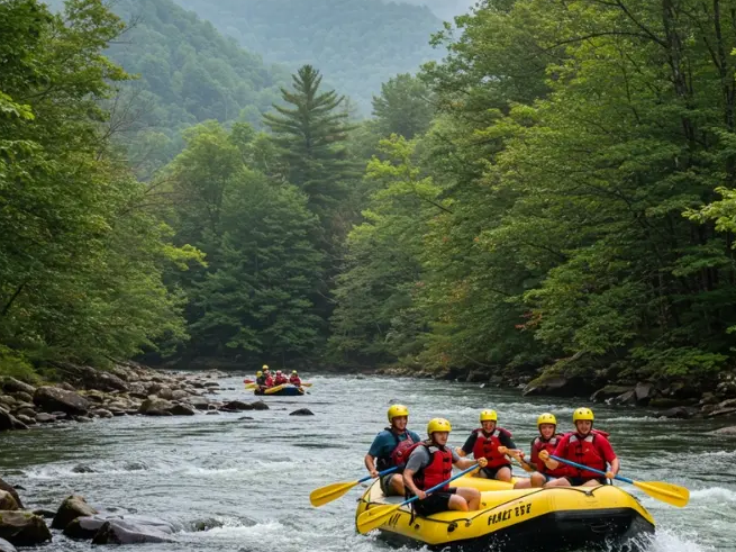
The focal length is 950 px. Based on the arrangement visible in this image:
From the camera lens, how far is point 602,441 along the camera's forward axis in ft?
32.6

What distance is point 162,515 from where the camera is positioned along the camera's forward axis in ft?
35.2

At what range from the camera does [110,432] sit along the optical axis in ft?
63.3

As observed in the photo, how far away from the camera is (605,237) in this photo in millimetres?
25944

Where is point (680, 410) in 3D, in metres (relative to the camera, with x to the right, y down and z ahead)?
(7.00, 3.02, 21.06)

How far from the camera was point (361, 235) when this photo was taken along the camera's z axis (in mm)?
55317

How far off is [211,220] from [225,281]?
6835mm

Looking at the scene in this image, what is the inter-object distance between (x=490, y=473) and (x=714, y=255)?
1411 cm

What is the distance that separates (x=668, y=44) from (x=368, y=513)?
60.7 ft

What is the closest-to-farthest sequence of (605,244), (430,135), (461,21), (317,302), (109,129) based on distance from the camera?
(605,244), (109,129), (461,21), (430,135), (317,302)

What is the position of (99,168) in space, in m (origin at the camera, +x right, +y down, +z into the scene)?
(-7.65, -3.07, 27.63)

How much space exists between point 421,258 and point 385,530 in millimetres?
30972

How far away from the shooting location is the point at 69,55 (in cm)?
2150

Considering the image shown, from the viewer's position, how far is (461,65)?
39648 mm

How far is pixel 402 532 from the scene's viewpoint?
948cm

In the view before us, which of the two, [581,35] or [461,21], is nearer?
[581,35]

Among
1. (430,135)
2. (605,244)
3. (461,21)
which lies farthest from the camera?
(430,135)

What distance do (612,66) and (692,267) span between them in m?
6.19

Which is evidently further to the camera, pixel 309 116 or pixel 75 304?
pixel 309 116

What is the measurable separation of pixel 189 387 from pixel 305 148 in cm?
3632

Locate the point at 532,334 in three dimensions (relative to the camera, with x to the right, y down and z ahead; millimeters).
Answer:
(5648, 2010, 32603)

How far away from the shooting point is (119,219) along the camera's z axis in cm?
3009
